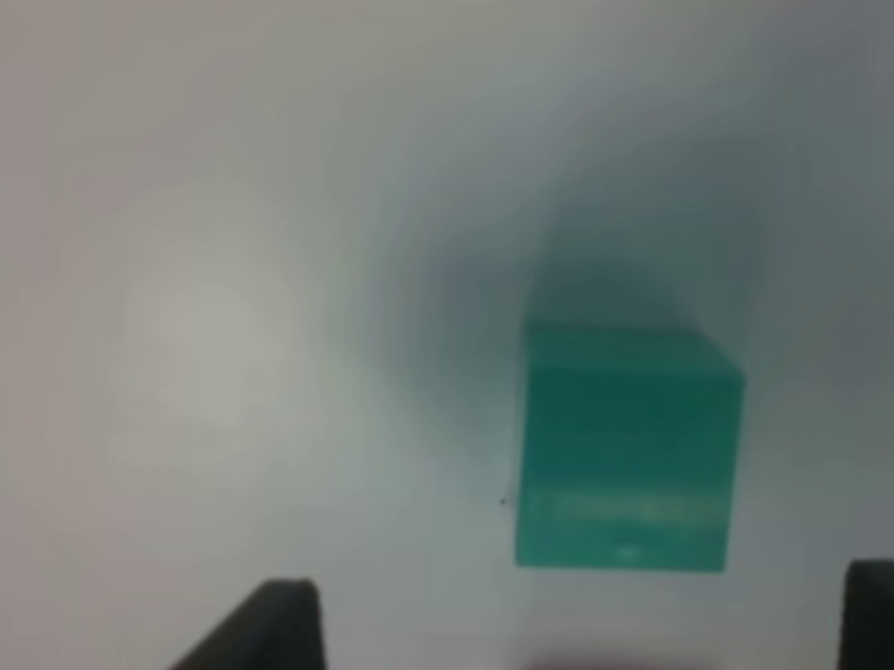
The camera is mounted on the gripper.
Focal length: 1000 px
1. the teal block, width
0.041m
2. Say the depth of the teal block.
0.191m
